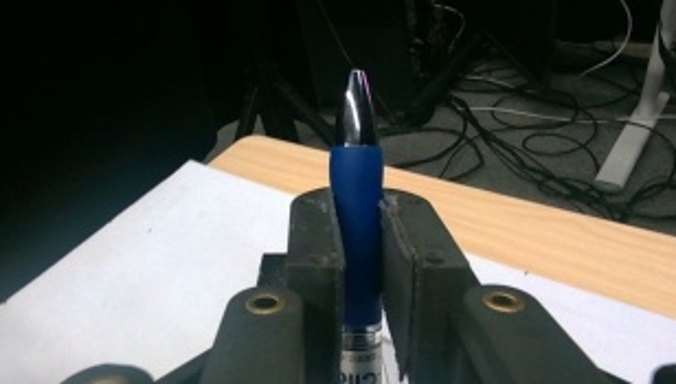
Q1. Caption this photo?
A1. A dark gripper holds a blue pen with a silver tip upright above a paper-covered table.

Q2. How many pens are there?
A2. One pen

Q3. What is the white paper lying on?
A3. The white paper is lying on a light wooden tabletop.

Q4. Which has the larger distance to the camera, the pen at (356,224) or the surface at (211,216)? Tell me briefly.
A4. Probably the surface at (211,216).

